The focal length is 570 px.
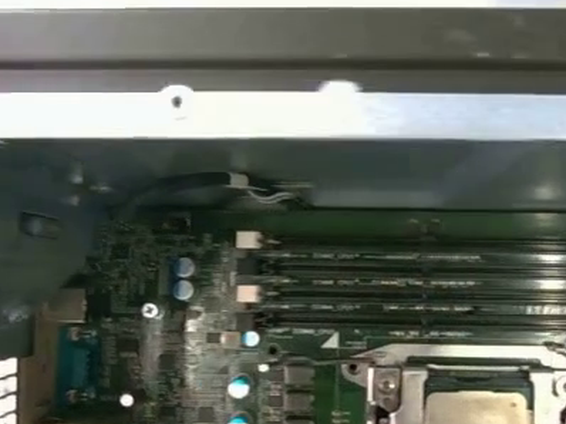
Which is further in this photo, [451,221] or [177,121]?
[451,221]

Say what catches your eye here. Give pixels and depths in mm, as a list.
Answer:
- cpu cover (400, 390): 213 mm

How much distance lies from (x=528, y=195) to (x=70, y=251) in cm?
15.4

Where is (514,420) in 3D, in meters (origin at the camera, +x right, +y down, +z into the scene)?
(0.088, 0.079, 0.206)

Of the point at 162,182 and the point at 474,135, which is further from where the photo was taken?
the point at 162,182

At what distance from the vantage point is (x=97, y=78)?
8.3 cm

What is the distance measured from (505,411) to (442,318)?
0.138 feet

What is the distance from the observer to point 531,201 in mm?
207

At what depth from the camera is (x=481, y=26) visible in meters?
0.079

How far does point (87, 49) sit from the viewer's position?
0.271ft

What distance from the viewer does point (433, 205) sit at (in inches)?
8.72

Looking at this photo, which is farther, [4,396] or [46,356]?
[46,356]

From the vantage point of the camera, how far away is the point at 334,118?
0.080 m

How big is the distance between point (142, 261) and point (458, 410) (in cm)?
13.8

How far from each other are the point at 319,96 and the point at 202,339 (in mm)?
164

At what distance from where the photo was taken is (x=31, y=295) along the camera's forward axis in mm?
166

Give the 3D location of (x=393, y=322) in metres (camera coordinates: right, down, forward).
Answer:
(0.044, 0.044, 0.220)

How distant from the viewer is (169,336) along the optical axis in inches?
8.92
